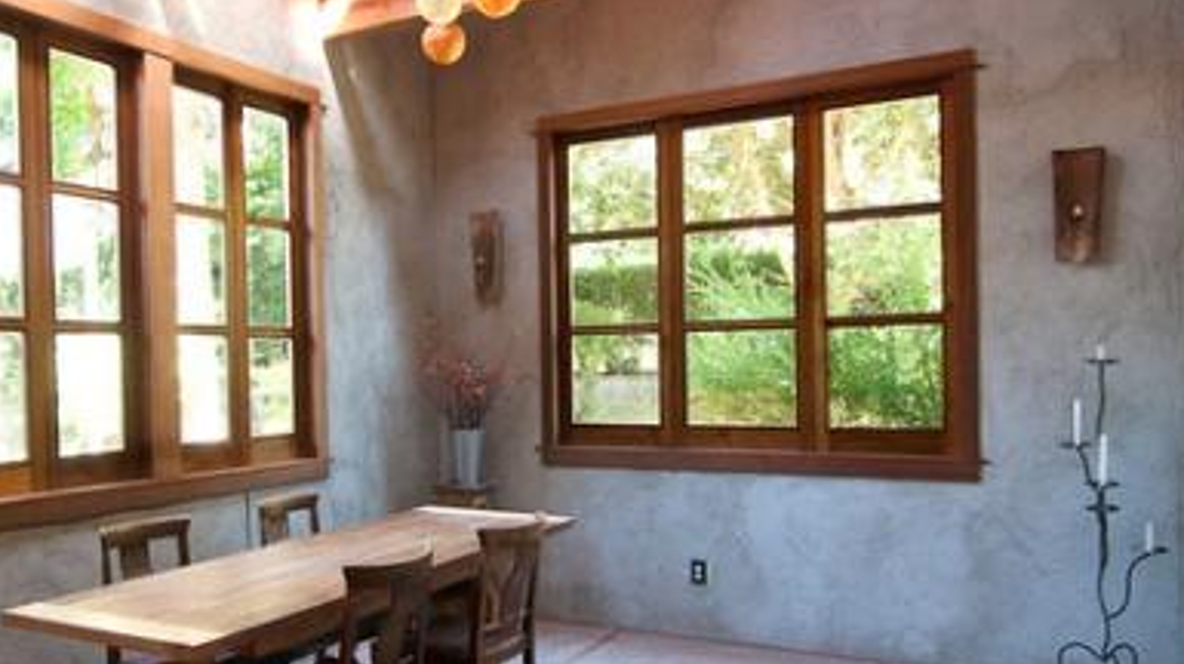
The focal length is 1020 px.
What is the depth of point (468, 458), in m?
5.414
